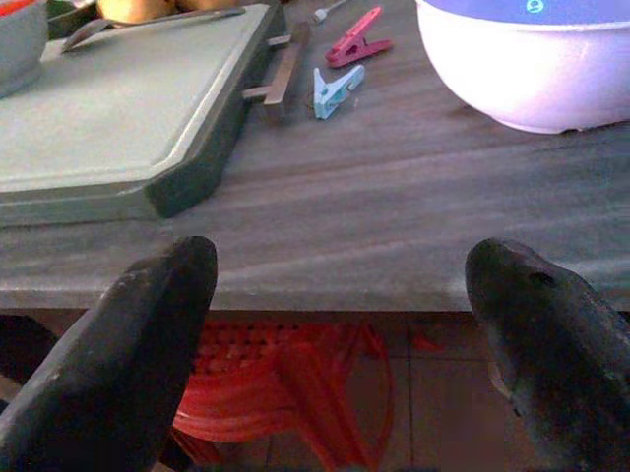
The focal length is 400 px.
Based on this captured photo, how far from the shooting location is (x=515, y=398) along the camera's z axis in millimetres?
75

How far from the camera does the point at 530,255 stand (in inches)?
3.31

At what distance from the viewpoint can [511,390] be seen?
0.250 feet

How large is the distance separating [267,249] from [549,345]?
0.12 metres

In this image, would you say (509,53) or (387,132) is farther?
(387,132)

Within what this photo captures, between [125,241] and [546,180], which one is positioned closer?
[546,180]

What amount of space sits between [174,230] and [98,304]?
13.1cm

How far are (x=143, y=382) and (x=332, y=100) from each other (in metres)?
0.21

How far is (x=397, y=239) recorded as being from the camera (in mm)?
164

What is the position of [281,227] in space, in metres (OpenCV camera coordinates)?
(-0.018, -0.004, 0.181)

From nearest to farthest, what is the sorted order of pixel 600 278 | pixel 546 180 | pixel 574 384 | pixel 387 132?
pixel 574 384 → pixel 600 278 → pixel 546 180 → pixel 387 132

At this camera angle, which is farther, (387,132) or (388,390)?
(388,390)

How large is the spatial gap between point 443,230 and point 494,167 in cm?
4.6

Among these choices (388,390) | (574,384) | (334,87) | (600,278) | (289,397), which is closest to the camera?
(574,384)

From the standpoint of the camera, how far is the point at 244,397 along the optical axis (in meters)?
0.45

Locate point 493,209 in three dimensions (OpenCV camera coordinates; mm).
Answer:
(72, -11, 165)

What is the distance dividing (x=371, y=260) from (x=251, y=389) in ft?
1.11

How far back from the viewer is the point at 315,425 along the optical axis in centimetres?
49.2

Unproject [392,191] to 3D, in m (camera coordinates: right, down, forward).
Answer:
(0.033, -0.021, 0.184)

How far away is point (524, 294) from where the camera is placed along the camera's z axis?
0.244ft

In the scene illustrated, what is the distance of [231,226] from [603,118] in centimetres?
16.6

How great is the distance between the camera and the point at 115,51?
0.35 meters

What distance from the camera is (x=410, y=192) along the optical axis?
18.1 centimetres
